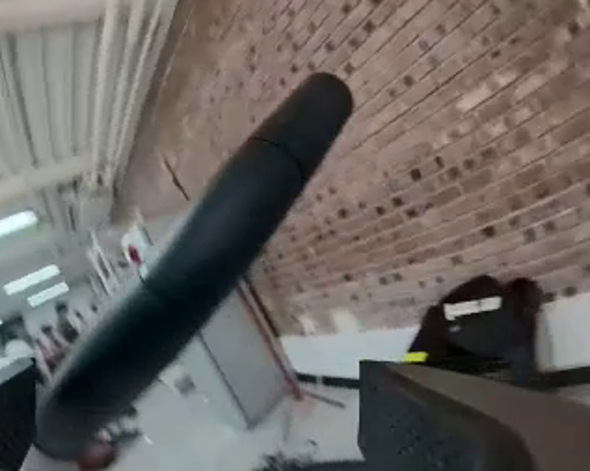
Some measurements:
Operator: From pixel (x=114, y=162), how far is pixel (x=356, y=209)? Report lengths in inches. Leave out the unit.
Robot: 94.2
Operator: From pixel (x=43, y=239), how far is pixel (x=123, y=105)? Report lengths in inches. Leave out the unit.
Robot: 127.3
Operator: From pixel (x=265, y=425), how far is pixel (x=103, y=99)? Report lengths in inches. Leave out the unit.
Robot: 97.5
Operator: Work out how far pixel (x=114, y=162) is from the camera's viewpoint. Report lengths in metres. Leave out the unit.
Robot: 2.374
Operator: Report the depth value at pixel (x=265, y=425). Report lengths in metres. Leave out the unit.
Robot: 1.612
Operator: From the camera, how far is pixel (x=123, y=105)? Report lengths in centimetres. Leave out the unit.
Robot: 178.0
